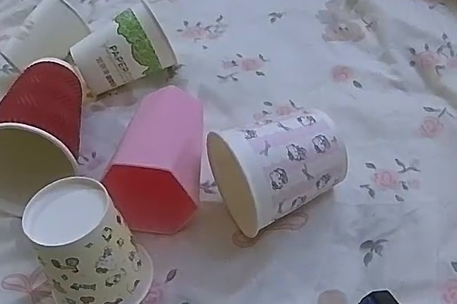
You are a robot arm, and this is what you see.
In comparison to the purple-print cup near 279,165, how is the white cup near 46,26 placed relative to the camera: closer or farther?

farther

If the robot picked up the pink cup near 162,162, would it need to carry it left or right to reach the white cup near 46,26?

left

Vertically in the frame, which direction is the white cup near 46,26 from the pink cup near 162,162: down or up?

up

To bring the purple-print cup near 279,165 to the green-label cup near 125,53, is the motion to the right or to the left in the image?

left

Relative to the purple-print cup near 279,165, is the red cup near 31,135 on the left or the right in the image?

left

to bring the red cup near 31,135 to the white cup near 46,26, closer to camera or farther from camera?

farther

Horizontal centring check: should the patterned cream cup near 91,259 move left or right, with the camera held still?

right

